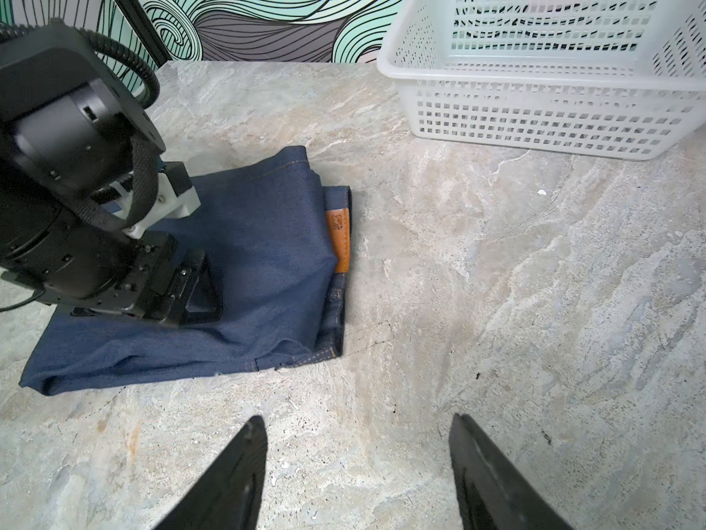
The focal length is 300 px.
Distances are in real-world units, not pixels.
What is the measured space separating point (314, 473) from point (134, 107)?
267 millimetres

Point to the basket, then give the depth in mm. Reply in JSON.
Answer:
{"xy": [541, 119], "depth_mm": 317}

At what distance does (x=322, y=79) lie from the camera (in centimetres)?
53.7

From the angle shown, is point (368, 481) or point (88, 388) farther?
point (88, 388)

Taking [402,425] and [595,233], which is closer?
[402,425]

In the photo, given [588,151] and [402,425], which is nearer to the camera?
[402,425]

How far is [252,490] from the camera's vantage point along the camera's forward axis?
0.277 ft

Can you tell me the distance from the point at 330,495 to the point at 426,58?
50.9cm

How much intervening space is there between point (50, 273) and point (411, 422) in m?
0.280

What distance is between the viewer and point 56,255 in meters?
0.192

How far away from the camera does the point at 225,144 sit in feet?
1.551

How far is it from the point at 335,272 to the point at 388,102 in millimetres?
305

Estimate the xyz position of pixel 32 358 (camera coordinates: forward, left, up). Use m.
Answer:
(0.290, 0.318, -0.086)

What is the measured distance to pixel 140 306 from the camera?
220 millimetres

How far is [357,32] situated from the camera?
527 mm

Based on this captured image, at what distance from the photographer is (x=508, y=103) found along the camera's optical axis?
311mm

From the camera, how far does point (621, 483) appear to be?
20.8 centimetres

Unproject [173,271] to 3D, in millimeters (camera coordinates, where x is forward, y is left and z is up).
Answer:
(250, 152, -5)
